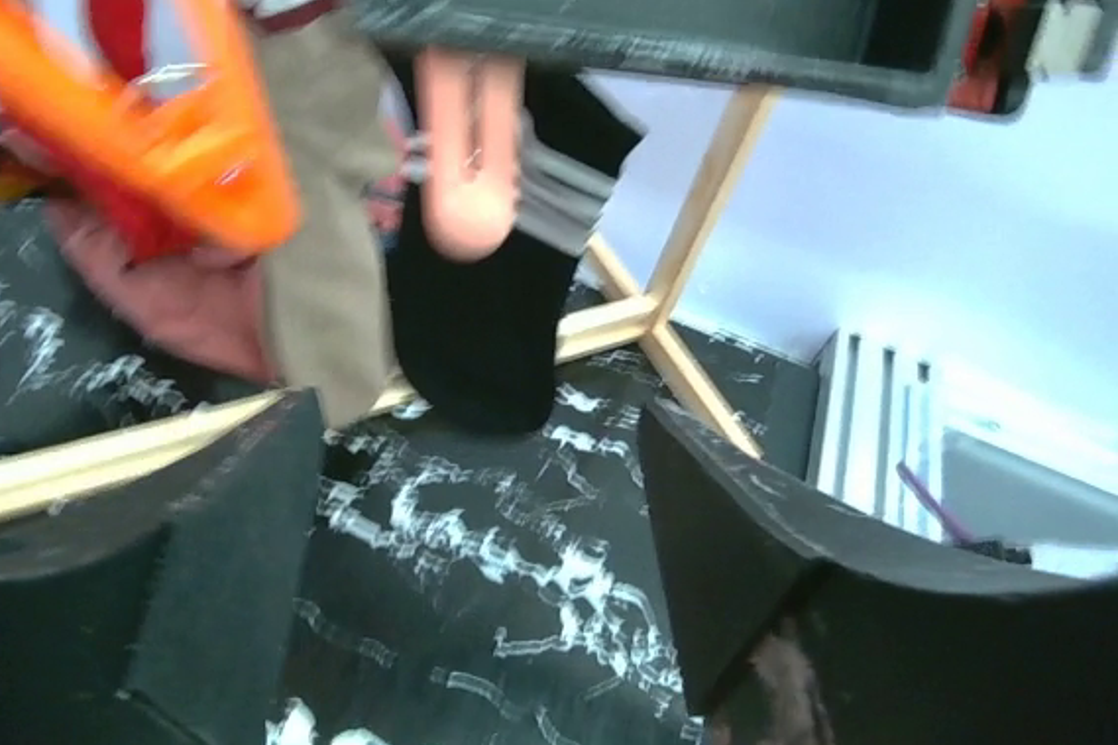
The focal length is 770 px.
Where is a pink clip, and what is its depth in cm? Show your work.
Location: (460, 156)
Endpoints: (469, 56), (469, 260)
Apparent span = 260 - 56 = 204 px
Actual span ≈ 3.3 cm
Distance from the camera = focal length × actual span / apparent span = 770 × 3.3 / 204 = 12.5 cm
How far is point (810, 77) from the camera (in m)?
0.104
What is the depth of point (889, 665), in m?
0.058
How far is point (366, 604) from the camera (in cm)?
43.9
